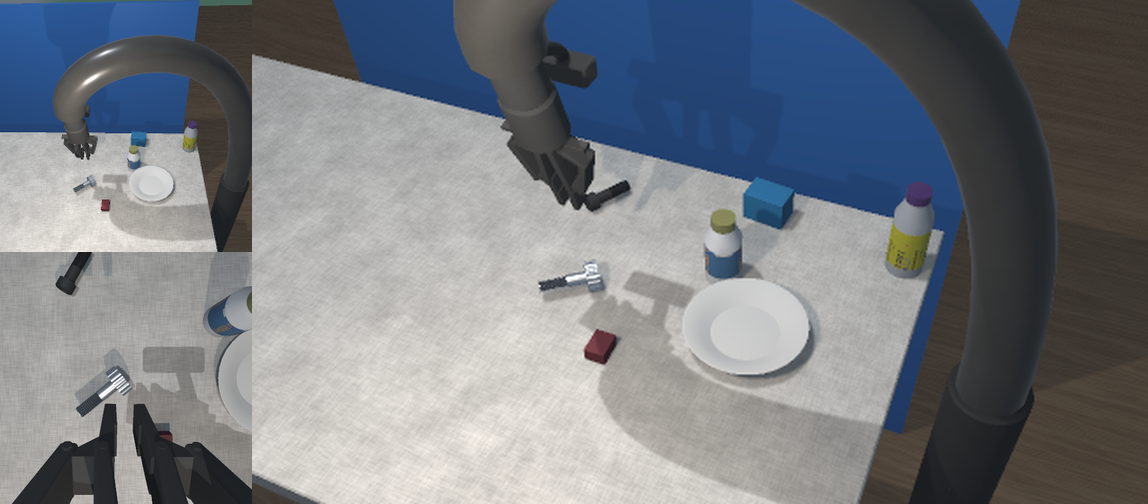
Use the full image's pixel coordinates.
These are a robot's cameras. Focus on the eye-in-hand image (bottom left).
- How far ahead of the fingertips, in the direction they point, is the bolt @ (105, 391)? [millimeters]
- About 123 millimeters along the axis.
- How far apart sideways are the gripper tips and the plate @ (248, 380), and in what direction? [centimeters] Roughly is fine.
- Probably 18 centimeters to the right.
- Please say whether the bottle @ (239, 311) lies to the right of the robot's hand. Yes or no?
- Yes
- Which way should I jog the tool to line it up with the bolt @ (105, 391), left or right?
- I'm going with left.
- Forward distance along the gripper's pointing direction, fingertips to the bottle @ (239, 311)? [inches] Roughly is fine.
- About 4 inches.
